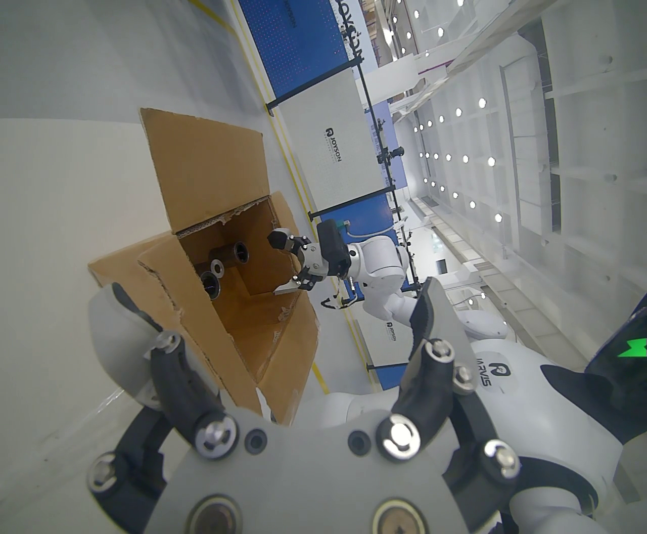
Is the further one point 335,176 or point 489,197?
point 489,197

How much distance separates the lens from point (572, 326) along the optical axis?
14.126ft

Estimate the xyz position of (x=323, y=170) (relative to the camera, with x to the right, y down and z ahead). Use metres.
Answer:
(0.184, -1.268, 3.028)

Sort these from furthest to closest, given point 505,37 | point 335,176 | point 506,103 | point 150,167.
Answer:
point 506,103
point 505,37
point 335,176
point 150,167

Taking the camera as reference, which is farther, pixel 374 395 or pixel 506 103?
pixel 506 103

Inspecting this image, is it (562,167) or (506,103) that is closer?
(562,167)

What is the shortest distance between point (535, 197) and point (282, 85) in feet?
17.199

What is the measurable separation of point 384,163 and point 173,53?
2.290 m

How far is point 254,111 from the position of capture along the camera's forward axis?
2491 millimetres

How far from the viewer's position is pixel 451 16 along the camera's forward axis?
14.393 feet

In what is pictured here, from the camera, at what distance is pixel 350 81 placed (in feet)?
8.262

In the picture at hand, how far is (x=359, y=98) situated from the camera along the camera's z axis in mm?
2573

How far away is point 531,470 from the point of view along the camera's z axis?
0.305 metres

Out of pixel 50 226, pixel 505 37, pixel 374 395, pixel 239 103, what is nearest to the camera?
pixel 50 226

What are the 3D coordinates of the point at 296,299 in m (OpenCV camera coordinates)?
(-0.027, 0.062, 0.539)

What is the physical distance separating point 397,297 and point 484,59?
701.1cm

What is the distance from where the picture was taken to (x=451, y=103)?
605.8 cm

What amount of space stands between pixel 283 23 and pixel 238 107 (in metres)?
1.196

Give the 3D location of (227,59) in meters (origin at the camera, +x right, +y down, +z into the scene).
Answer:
(-0.761, -1.965, 2.150)

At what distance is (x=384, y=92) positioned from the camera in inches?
187.21

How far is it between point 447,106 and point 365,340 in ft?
21.715

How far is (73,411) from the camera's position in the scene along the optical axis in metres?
0.248

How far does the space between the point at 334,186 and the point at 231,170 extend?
2.942 metres
